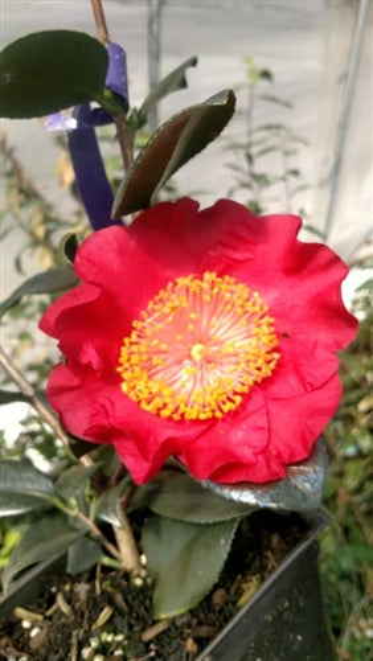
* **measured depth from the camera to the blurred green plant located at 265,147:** 71 centimetres.
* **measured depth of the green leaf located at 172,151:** 29 centimetres.
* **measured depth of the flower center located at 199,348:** 33 centimetres.
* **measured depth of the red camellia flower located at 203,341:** 33 centimetres.
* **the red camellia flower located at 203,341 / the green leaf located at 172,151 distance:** 7 centimetres.
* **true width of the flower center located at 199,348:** 4 centimetres.
